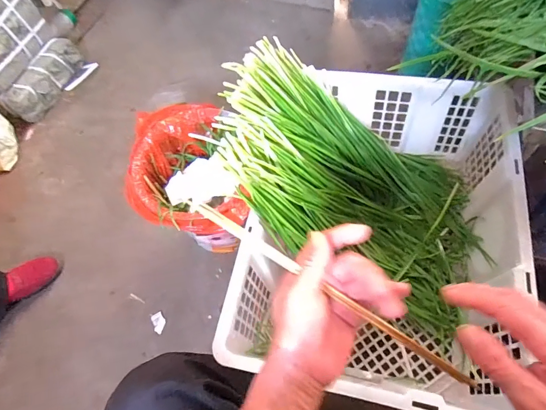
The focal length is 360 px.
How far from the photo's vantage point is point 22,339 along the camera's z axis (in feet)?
2.605

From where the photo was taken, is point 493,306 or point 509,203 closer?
point 493,306

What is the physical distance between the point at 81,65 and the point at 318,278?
1267 millimetres

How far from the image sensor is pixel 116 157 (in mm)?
1057

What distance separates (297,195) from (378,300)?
0.229 meters

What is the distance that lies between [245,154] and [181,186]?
347 millimetres

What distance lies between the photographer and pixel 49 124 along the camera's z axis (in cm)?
113.4

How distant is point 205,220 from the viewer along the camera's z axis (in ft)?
2.227

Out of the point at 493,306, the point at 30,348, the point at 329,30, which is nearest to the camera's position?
the point at 493,306

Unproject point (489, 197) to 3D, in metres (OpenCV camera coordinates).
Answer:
(0.312, -0.011, 0.507)

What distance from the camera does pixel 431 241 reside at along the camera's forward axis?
57.8 centimetres

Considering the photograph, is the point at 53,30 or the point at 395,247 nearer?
the point at 395,247

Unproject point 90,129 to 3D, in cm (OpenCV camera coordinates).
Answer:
(-55.5, -22.9, 111.2)

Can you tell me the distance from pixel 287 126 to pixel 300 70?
0.434ft

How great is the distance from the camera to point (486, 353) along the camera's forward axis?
0.246 metres

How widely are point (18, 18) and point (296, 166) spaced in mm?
1115

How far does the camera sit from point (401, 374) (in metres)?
0.505

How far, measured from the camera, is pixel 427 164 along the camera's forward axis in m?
0.654

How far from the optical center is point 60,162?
1.082 meters

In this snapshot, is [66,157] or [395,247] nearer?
[395,247]

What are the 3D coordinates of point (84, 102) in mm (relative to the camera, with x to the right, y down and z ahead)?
(-593, -325, 1155)

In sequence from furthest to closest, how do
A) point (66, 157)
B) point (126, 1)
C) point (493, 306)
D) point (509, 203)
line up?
1. point (126, 1)
2. point (66, 157)
3. point (509, 203)
4. point (493, 306)

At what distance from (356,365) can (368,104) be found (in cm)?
41.7
